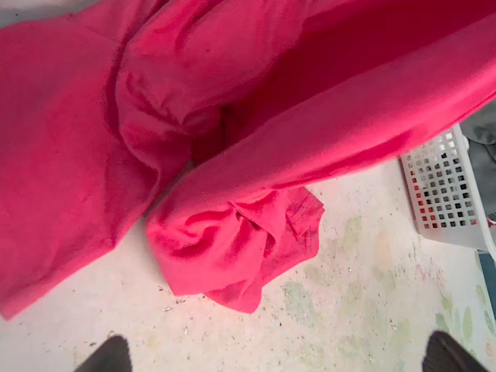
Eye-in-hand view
(1) camera image wise should i go up or down to be aiming at the pink cloth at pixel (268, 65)
a. down
b. up
Solution: b
(2) How far do I shift left or right to line up with the pink cloth? Use centimetres.
Solution: 0.2cm to the left
(3) L/R offset to the white basket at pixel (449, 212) from the tips?
a. 24.3cm to the right
b. 24.3cm to the left
Solution: a
(4) What is the depth gap between the gripper fingertips and the white basket, along the approach direction only?
a. 260.8cm
b. 31.7cm
c. 64.0cm
d. 129.2cm
Solution: b
(5) Suppose you drive the end effector forward by 41cm. Would you still come up short of the pink cloth?
a. Yes
b. No
Solution: b
